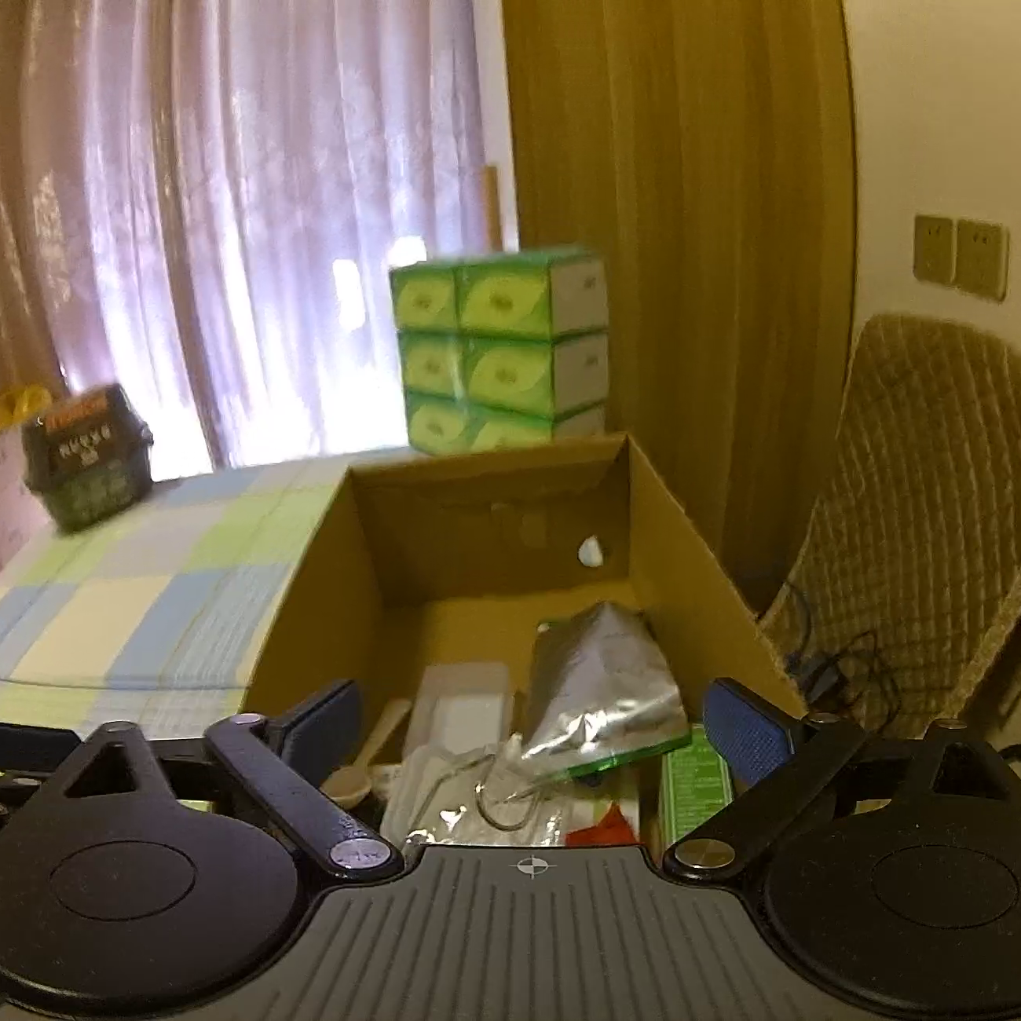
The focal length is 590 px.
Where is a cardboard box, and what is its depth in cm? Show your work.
Pixel: (430, 561)
Endpoints: (514, 451), (523, 689)
Span in the image = √((523 − 514)² + (689 − 451)²) = 238 px
Real span ≈ 17.0 cm
Depth = focal length × real span / span in the image = 590 × 17.0 / 238 = 42.1 cm
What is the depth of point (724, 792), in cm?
24.3
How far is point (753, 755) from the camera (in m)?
0.103
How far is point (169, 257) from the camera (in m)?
1.268
